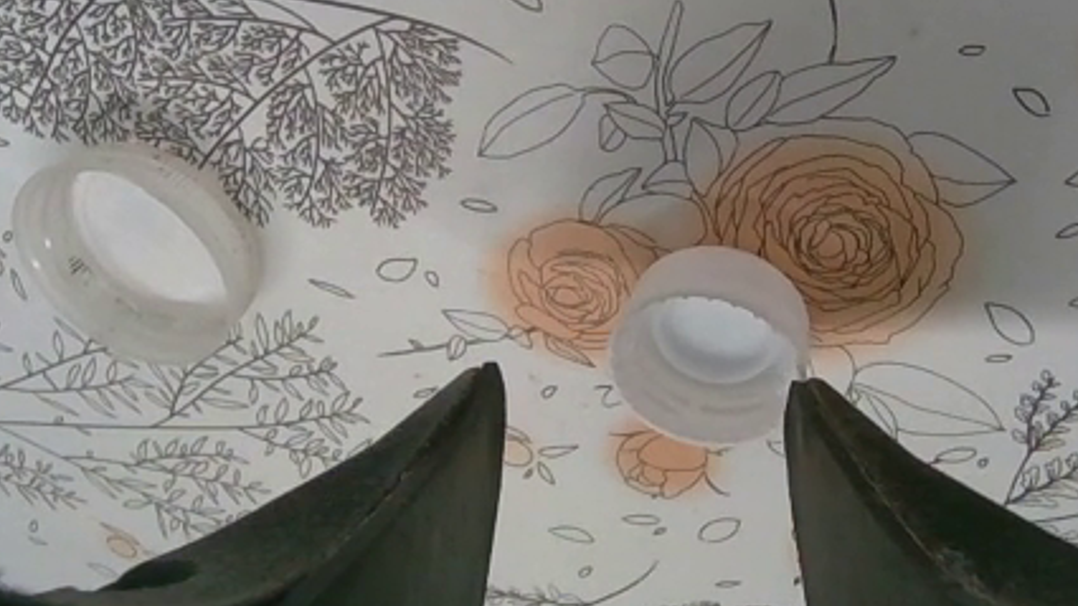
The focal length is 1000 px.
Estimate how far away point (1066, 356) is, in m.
0.15
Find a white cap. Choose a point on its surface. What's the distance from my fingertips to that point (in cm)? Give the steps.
Where the fingertips would meet: pixel (642, 393), depth: about 14.9 cm
White cap: pixel (708, 346), depth: about 15.8 cm
Forward = object depth - fingertip depth = 15.8 - 14.9 = 0.9 cm
Right of the fingertips: about 1.0 cm
Down from the fingertips: about -0.6 cm
Total distance = sqrt(forward^2 + right^2 + down^2) = sqrt(0.9^2 + 1.0^2 + (-0.6)^2) = 1.5 cm
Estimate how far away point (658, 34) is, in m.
0.14
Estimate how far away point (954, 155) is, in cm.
14.0
